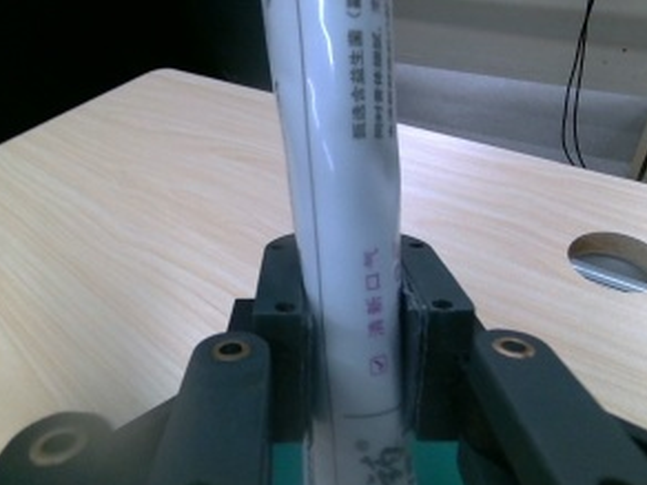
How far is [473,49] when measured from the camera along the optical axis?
4.707 feet

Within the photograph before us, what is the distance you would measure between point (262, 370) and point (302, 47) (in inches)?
1.78

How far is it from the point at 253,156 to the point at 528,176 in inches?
8.71

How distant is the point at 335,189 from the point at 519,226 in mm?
272

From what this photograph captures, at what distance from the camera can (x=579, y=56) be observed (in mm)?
1265

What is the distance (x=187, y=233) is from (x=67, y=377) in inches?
5.02

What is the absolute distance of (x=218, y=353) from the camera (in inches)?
2.72

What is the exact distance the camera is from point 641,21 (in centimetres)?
114.5

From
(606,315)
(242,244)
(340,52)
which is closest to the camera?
(340,52)

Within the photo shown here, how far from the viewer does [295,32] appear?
2.64 inches

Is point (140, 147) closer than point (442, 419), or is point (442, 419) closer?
point (442, 419)

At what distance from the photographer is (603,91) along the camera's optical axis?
1.297 meters

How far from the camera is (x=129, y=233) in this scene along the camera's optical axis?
0.357m

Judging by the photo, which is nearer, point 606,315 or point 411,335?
point 411,335

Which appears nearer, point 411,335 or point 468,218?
point 411,335

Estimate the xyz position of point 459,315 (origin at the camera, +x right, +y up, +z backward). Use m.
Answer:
(0.021, -0.011, -0.076)

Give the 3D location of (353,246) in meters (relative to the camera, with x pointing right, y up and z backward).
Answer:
(0.005, -0.001, -0.075)

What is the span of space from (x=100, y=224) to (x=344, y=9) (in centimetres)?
35.4

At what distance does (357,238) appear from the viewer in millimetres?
75

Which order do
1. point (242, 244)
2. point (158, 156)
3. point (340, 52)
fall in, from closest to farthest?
point (340, 52) → point (242, 244) → point (158, 156)

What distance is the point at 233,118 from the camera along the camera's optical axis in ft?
1.574

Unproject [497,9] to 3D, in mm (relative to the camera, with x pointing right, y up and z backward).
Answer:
(468, 629, -1318)

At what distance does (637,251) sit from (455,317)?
27.6 centimetres
